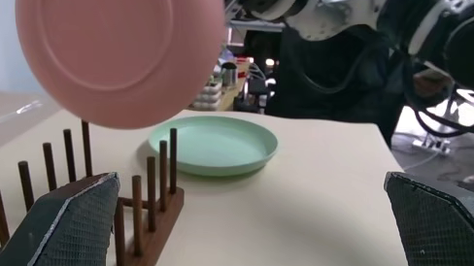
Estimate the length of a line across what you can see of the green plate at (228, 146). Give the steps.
Real size ≈ 18.8 cm
Edges: (151, 146), (277, 146)
Apparent size = 277 - 151 = 126 px
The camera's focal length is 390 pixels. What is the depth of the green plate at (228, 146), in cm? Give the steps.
Distance = focal length · real size / apparent size = 390 · 18.8 / 126 = 58.2 cm
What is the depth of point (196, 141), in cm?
61.9
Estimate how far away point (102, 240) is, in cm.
9.0
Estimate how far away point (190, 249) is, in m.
0.375
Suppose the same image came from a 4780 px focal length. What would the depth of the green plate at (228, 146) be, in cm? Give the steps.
Distance = focal length · real size / apparent size = 4780 · 18.8 / 126 = 713.2 cm
